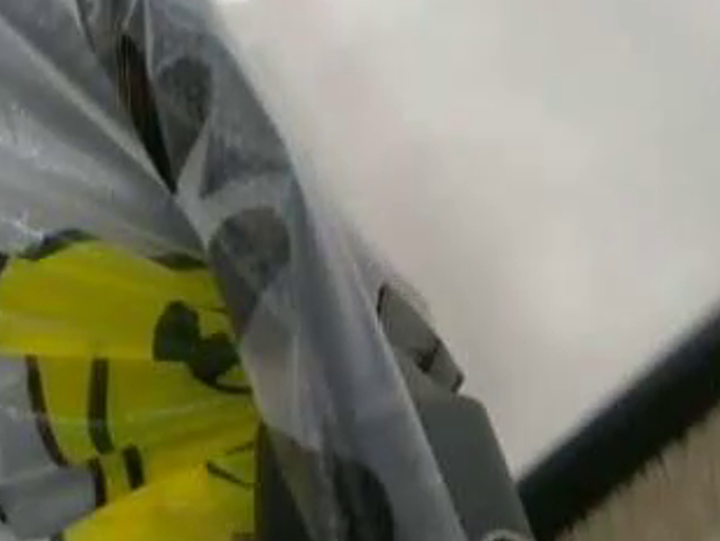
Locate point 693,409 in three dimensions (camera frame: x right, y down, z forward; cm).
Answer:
(20.3, 6.5, 48.5)

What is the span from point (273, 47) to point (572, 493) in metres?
0.28

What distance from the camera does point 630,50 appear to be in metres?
0.40

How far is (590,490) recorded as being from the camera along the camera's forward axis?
1.601 feet

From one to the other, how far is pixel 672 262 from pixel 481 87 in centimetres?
14.8

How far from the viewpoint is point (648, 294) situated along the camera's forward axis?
0.46 m

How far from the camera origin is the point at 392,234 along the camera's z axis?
405 millimetres

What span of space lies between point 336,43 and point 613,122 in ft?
0.50

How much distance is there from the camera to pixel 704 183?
440 millimetres

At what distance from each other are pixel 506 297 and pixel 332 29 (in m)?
0.15

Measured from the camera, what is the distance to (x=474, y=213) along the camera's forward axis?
0.41 metres

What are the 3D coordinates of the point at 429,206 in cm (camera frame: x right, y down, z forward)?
(3.5, -2.4, 40.3)

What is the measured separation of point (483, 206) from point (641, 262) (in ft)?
0.34

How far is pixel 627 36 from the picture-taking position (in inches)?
15.72

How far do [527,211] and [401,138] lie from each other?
0.257ft

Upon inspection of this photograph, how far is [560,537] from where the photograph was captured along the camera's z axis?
0.49m

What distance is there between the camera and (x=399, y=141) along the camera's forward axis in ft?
1.27

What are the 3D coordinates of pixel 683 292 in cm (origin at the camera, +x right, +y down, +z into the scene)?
(18.6, 1.1, 46.1)
